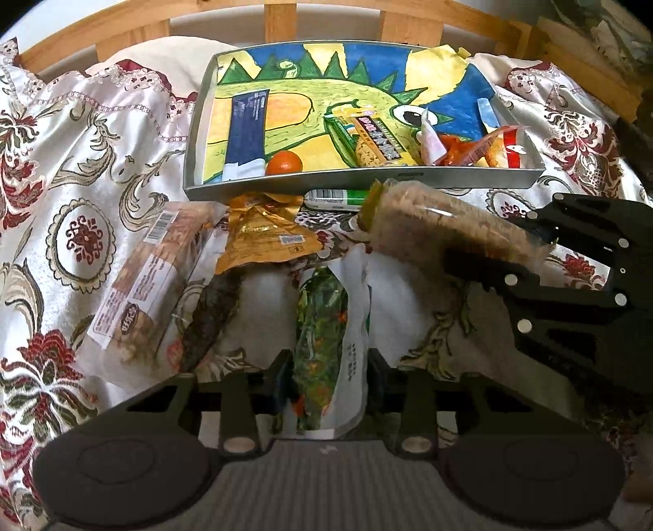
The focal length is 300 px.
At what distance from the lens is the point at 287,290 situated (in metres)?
0.191

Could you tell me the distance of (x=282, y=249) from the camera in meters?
0.166

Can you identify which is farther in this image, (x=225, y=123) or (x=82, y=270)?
(x=225, y=123)

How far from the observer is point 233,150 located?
0.254m

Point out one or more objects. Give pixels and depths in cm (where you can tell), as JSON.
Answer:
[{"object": "barcoded biscuit pack", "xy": [150, 278], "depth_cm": 15.4}, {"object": "floral cloth", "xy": [82, 163], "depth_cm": 18.5}, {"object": "gold foil pack", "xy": [265, 237], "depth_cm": 17.5}, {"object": "green vegetable pouch", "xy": [322, 326], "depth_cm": 13.7}, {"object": "blue packet", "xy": [247, 130], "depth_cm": 26.6}, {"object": "grey tray", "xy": [367, 181]}]

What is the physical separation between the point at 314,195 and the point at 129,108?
248mm

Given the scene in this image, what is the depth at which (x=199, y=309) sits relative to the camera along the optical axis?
17.3 cm

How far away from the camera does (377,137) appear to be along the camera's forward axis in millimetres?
263

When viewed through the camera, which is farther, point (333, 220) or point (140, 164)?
point (140, 164)

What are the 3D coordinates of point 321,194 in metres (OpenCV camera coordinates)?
(-0.006, -0.070, 0.231)

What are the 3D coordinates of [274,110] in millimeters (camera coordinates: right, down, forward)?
(-59, -189, 288)

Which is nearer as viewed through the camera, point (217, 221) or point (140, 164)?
point (217, 221)

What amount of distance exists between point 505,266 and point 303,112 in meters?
0.260

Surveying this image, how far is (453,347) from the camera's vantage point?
0.574 ft

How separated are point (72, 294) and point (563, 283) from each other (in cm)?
34.0

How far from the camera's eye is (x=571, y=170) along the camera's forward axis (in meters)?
0.277

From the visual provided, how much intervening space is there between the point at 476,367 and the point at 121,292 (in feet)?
0.708

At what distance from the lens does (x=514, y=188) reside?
0.876 feet
